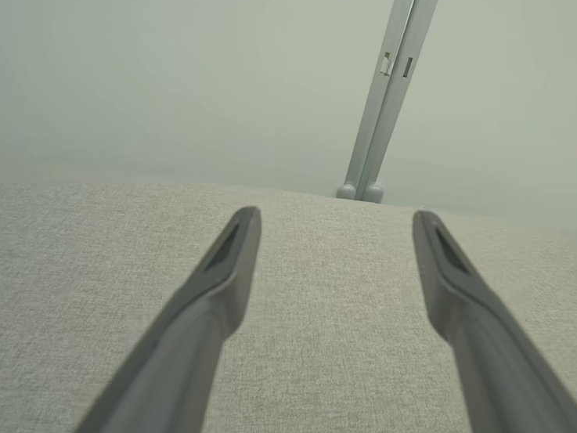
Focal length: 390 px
Prompt: How far off is pixel (379, 304) from whoever took this picture in centimetres?
Response: 27.7 cm

Prompt: Does pixel (315, 297) lie farther from the camera than pixel (334, 41)? (yes/no)
Response: No

Prompt: Give the depth of pixel (492, 128) relative to the camera. Answer in centimetres.
Response: 68.6 cm

